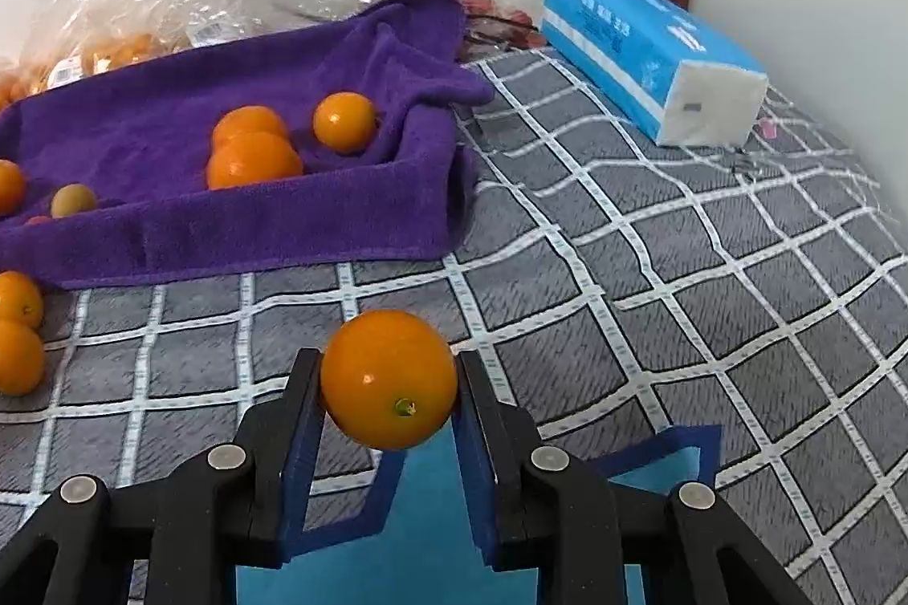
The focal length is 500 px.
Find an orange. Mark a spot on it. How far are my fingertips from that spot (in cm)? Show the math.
Where the fingertips would meet: pixel (392, 376), depth ≈ 12.9 cm
Orange: pixel (389, 382), depth ≈ 9.8 cm
Ahead = object depth - fingertip depth = 9.8 - 12.9 = -3.1 cm
Right of the fingertips ≈ -0.1 cm
Down from the fingertips ≈ -0.8 cm
Distance = √(ahead² + right² + down²) = √((-3.1)² + (-0.1)² + (-0.8)²) = 3.2 cm
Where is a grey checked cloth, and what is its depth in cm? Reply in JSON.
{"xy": [630, 288], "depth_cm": 17.3}
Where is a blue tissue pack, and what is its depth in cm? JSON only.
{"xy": [689, 85], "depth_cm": 21.3}
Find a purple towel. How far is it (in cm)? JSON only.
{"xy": [127, 132], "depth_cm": 31.4}
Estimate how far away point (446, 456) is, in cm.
13.6
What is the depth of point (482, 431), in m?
0.086
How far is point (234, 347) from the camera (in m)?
0.174
